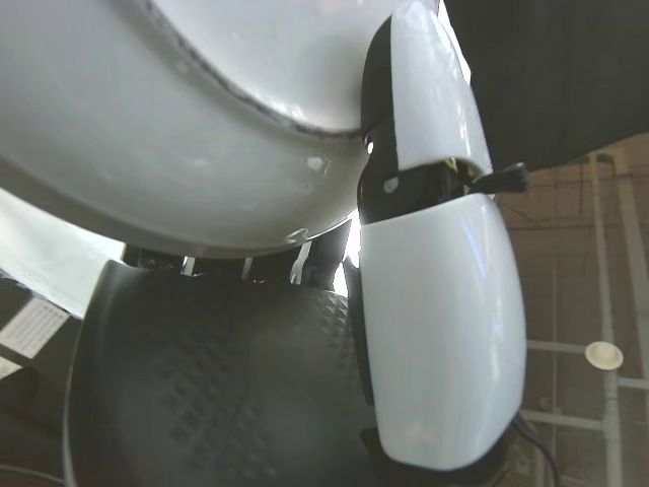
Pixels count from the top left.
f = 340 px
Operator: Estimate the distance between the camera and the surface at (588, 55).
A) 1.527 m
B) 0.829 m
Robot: B
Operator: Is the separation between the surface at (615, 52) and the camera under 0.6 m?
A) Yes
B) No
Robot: B
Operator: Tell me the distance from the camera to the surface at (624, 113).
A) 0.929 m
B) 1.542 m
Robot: A
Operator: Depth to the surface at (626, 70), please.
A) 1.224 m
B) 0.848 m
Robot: B
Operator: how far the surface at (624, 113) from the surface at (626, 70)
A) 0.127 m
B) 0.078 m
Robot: A
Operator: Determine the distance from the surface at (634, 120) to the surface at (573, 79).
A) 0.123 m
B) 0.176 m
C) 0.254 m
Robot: C
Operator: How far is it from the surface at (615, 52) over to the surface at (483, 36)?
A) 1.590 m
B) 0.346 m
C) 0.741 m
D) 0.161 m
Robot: B
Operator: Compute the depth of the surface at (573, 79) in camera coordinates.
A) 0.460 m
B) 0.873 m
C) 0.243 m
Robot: B
